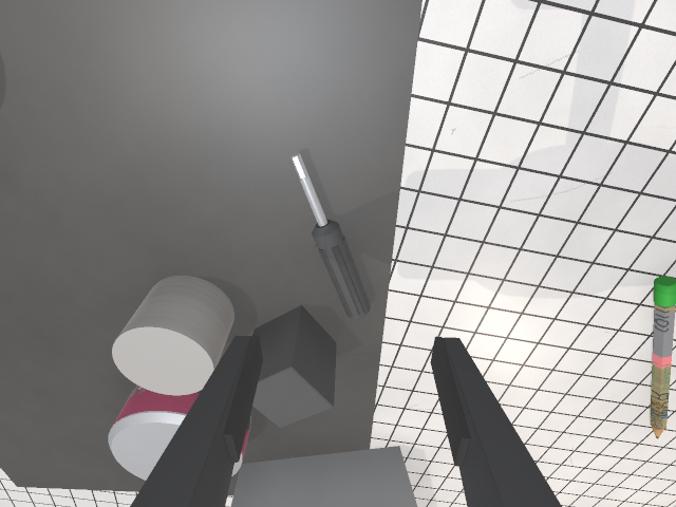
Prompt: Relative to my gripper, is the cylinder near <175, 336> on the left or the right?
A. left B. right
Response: A

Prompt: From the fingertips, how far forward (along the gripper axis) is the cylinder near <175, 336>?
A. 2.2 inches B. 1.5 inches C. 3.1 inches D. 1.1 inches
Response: B

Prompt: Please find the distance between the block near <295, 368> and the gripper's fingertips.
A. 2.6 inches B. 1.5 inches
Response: A

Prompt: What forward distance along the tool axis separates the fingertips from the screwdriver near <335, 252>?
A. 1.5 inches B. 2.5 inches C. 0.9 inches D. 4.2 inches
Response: B

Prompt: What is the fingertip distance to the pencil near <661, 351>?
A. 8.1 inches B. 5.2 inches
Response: A

